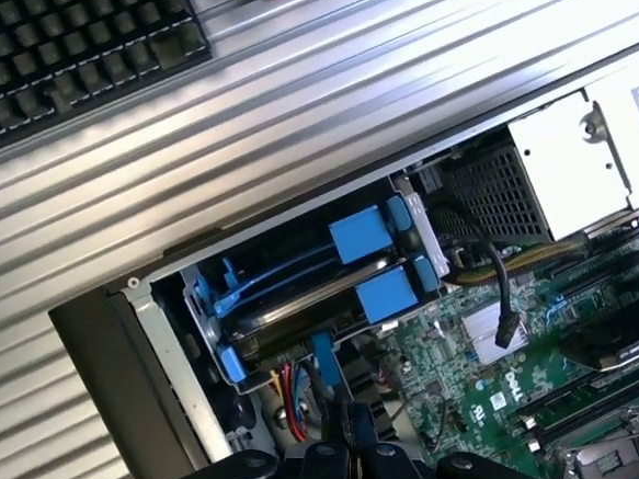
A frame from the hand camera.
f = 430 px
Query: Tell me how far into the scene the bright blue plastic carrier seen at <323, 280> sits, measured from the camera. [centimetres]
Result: I'd say 22.5 cm.
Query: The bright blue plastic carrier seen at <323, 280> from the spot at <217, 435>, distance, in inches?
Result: approx 3.6 in
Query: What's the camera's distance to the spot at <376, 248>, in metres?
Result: It's about 0.215 m away.
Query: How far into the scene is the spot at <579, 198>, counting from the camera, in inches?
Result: That's 8.5 in.
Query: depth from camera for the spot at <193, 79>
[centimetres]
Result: About 36.1 cm from the camera.
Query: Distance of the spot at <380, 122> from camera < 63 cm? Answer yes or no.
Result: yes
